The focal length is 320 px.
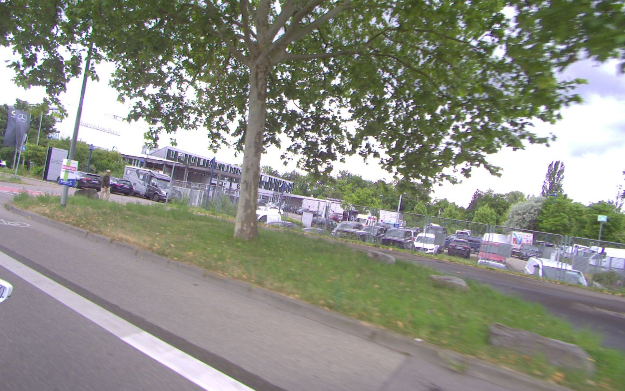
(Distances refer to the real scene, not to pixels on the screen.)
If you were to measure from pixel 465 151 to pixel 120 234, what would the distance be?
28.8ft

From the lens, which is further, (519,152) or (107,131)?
(107,131)

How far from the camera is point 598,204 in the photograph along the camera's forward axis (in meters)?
27.7

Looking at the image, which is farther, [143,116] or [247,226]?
[143,116]

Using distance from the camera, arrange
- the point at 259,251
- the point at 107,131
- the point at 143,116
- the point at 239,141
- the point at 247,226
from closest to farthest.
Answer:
1. the point at 259,251
2. the point at 247,226
3. the point at 143,116
4. the point at 239,141
5. the point at 107,131

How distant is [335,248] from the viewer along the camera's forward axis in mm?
9869

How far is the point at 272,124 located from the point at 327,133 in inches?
90.0

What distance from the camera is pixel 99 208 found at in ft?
36.9

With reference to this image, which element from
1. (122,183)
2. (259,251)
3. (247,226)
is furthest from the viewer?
(122,183)

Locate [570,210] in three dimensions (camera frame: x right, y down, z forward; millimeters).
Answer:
(29086, 668, 36377)

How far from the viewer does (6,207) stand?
10409mm

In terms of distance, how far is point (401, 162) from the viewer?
38.7 feet

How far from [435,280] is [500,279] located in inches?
167

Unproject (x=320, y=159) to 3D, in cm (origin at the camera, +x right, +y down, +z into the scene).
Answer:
(25, -154, 1160)

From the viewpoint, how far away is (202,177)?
46.1 m

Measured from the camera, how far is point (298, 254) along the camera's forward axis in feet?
25.4

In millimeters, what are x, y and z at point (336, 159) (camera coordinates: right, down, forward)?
(833, -1574, 11810)

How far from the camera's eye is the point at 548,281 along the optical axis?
432 inches

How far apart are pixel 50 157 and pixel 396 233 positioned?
32539 mm

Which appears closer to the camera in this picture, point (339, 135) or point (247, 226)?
point (247, 226)

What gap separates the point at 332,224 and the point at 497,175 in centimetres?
853

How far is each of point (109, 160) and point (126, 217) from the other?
36.8 metres

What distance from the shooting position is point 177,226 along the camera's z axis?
31.8ft
